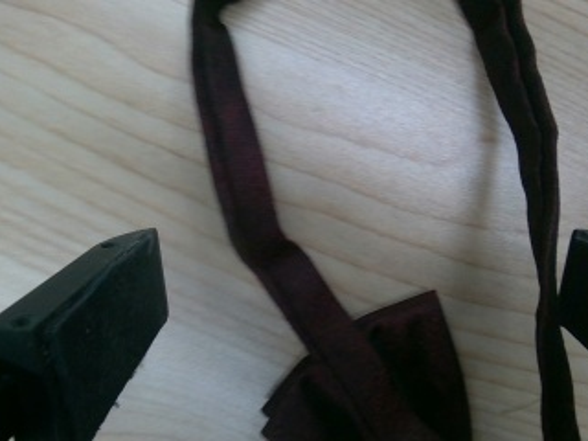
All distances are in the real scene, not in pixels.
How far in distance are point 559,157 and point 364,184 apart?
5.5 cm

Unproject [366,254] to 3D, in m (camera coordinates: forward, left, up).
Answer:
(0.112, -0.021, -0.010)

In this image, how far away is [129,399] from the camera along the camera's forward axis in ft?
0.398

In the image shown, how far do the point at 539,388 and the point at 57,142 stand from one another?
0.507 feet

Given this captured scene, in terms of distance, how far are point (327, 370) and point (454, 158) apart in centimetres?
6.6

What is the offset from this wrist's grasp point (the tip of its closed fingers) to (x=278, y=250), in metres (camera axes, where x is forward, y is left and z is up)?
(0.002, 0.023, -0.002)

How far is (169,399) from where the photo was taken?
0.120m

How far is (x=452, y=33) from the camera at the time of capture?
0.105 meters

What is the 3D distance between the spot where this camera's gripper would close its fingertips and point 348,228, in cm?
0.5

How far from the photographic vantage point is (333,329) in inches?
4.45

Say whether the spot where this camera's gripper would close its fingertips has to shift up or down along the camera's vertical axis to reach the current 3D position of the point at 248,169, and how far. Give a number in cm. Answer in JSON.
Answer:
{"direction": "up", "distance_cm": 2.0}

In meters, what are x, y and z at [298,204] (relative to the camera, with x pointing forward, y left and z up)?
(0.112, -0.002, 0.004)

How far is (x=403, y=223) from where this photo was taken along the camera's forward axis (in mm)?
110

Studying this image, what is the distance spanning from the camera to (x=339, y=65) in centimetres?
10.8

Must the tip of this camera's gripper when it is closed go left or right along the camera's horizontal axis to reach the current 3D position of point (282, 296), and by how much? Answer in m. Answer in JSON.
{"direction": "left", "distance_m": 0.022}

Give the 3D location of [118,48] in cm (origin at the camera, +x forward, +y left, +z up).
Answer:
(11.4, 4.8, 4.7)

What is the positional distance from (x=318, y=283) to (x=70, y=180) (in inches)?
2.98

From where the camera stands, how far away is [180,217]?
116mm

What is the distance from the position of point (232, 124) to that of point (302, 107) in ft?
0.064

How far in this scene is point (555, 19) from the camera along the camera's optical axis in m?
0.102

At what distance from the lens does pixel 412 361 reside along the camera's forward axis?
0.315 ft

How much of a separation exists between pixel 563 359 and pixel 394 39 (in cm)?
10.2
